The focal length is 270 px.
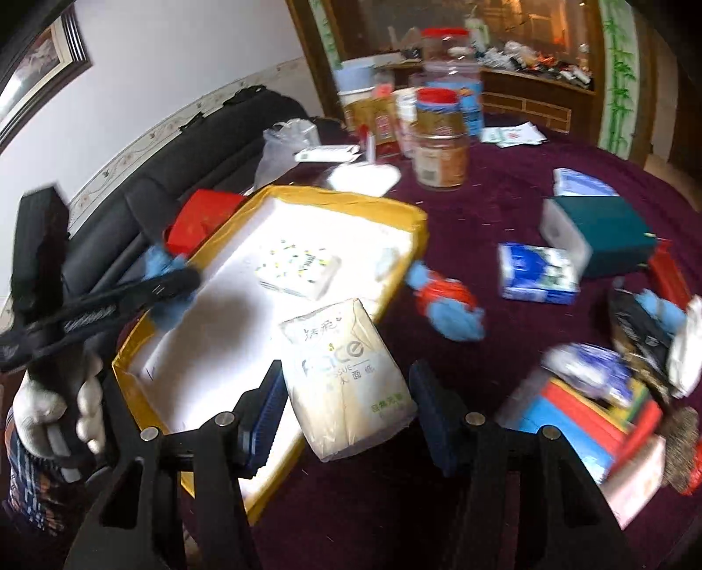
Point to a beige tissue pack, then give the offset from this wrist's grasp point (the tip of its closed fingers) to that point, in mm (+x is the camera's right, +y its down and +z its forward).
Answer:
(342, 345), offset (-5, -14, -12)

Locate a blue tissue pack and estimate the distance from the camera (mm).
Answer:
(537, 274), 197 mm

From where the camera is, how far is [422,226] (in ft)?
0.806

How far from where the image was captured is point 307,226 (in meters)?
0.328

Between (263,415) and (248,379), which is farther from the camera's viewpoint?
(248,379)

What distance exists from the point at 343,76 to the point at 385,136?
138 mm

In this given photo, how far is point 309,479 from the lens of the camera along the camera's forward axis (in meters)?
0.165

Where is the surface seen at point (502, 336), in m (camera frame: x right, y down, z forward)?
(0.128, 0.035, 0.199)

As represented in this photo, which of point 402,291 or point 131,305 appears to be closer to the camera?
point 131,305

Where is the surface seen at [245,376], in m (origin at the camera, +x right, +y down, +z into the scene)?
(-0.095, 0.074, 0.224)

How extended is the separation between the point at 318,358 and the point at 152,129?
1.458 meters

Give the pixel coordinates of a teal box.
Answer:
[605,234]

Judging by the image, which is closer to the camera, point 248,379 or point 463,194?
point 248,379

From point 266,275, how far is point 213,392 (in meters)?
0.128

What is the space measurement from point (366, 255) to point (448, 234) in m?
0.097

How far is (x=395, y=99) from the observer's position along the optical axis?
0.338m

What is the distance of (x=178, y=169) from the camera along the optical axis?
910 mm

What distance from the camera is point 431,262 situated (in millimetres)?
264

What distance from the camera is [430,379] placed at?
9.5 centimetres

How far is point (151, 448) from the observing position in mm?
54
